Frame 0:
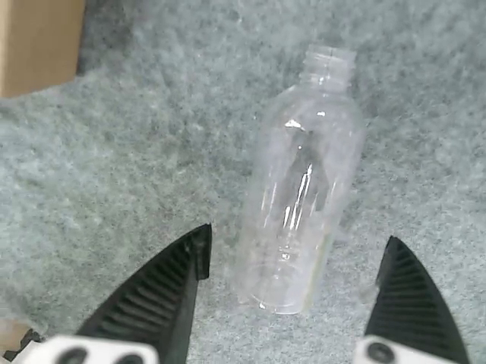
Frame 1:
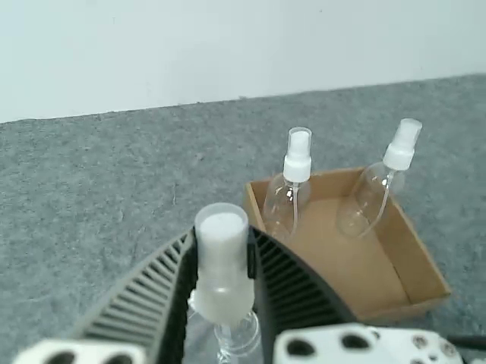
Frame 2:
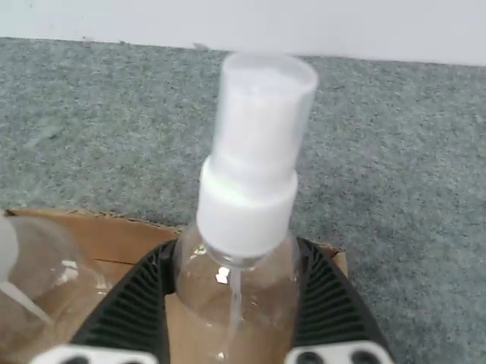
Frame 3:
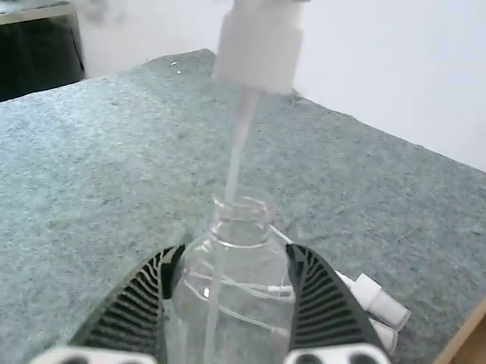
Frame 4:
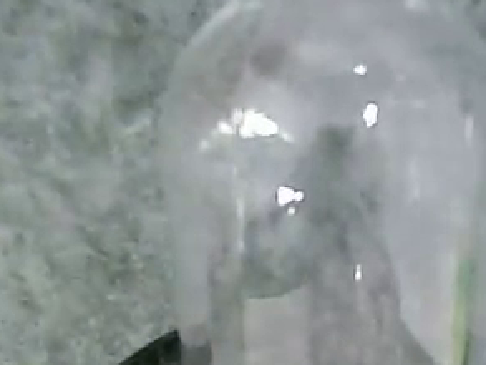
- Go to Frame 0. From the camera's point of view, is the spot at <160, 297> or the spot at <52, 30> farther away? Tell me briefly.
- The spot at <52, 30>, it's more distant.
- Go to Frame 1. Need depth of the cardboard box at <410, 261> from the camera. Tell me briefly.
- I'd estimate 12.6 inches.
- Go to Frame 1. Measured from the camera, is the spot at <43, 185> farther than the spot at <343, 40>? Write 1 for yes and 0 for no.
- 0
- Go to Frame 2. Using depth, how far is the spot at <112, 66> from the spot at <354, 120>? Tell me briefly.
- The distance is about 9.8 inches.
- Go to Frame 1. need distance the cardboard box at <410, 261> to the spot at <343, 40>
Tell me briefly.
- I'd say 12.4 inches.
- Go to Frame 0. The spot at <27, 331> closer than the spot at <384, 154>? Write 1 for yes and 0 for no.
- 0
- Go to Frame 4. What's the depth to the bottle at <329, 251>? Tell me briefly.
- It's roughly 4.4 inches from the lens.
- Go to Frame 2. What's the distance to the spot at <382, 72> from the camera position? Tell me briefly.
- Somewhere near 14.0 inches.
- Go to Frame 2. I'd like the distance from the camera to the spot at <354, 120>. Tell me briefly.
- I'd estimate 12.9 inches.
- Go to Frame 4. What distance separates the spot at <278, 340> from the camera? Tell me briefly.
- 4.6 inches.
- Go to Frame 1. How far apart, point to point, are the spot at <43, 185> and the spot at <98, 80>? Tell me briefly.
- It comes to 5.9 inches.
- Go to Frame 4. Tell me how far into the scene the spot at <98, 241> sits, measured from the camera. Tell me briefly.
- Around 4.9 inches.
